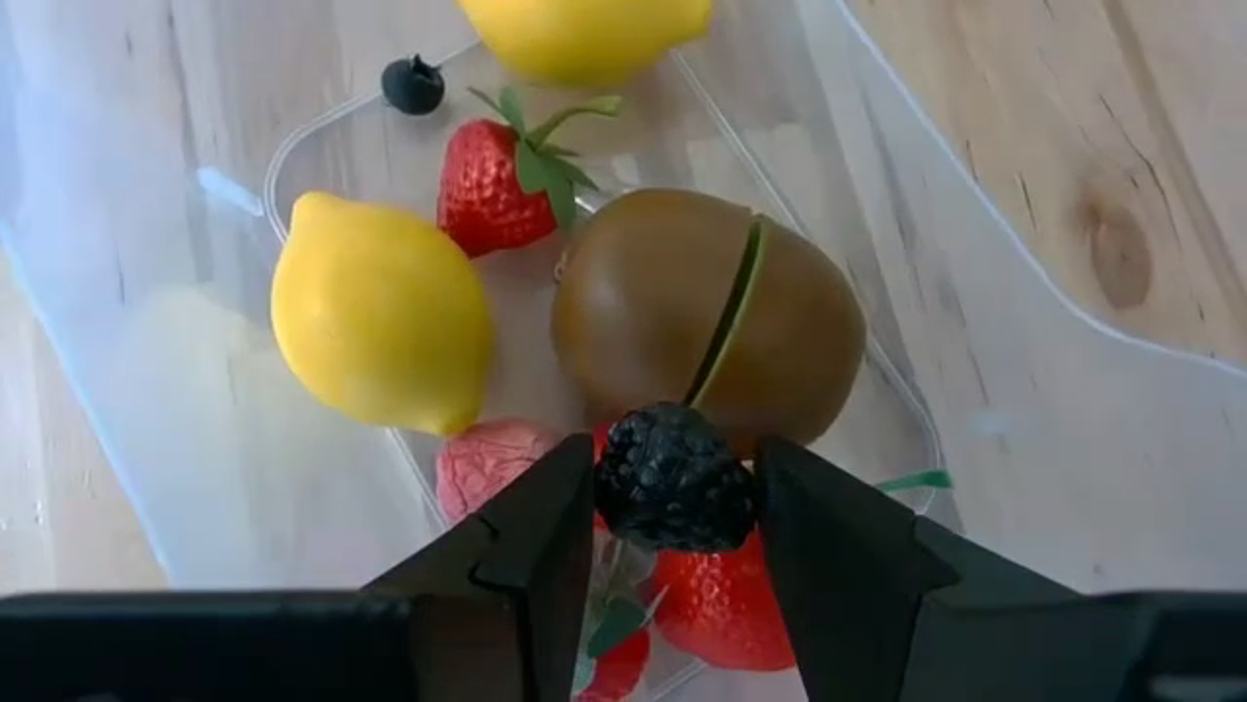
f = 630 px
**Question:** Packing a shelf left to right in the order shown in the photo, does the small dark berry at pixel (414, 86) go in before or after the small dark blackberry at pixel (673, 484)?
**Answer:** Before.

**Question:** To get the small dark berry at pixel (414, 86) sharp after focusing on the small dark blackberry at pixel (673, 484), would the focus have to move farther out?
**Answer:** Yes.

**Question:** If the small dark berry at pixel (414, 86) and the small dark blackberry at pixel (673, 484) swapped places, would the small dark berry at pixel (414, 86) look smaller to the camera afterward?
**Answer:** No.

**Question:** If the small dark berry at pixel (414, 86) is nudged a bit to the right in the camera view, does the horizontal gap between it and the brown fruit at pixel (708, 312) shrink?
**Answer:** Yes.

